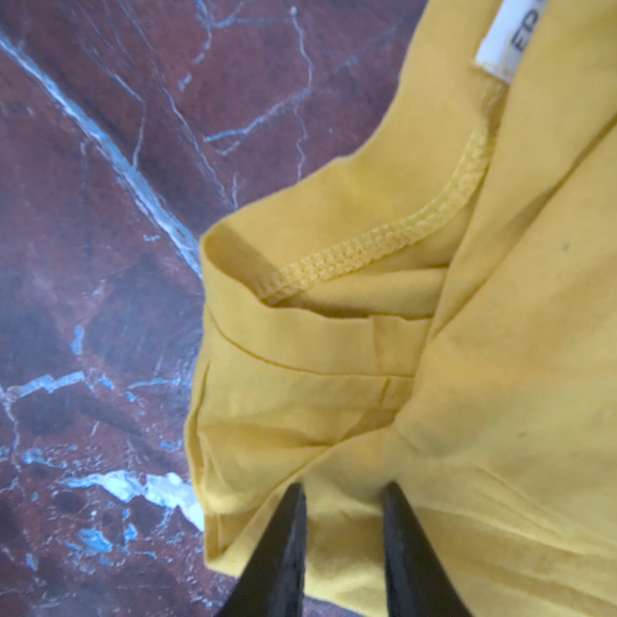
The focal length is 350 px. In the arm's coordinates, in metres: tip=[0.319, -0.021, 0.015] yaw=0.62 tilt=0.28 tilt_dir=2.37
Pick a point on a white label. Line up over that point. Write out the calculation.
White label: pixel (504, 46)
Going straight down, the gripper lands at: (339, 507)
Error right in the image ≈ 0.035 m
Error up in the image ≈ 0.105 m
Image right, in the arm's axes = (cos(yaw), sin(yaw)) = (cos(0.62), sin(0.62)) = (0.814, 0.581)
Image up, in the arm's axes = (-sin(yaw), cos(yaw)) = (-0.581, 0.814)
Move = error right × image right + error up × image up = 0.035 × (0.814, 0.581) + 0.105 × (-0.581, 0.814) = (-0.033, 0.106) m
Goal = tip + move = (0.319, -0.021) + (-0.033, 0.106) = (0.286, 0.085) m
Length of the move = √((-0.033)² + 0.106²) = 0.111 m
Already lined up (within 0.02 m)? 0.111 ≥ 0.02, so no
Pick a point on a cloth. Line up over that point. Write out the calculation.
Cloth: pixel (524, 318)
Going straight down, the gripper lands at: (339, 507)
Error right in the image ≈ 0.042 m
Error up in the image ≈ 0.051 m
Image right, in the arm's axes = (cos(yaw), sin(yaw)) = (cos(0.62), sin(0.62)) = (0.814, 0.581)
Image up, in the arm's axes = (-sin(yaw), cos(yaw)) = (-0.581, 0.814)
Move = error right × image right + error up × image up = 0.042 × (0.814, 0.581) + 0.051 × (-0.581, 0.814) = (0.005, 0.066) m
Goal = tip + move = (0.319, -0.021) + (0.005, 0.066) = (0.324, 0.045) m
Length of the move = √(0.005² + 0.066²) = 0.066 m
Already lined up (within 0.02 m)? 0.066 ≥ 0.02, so no
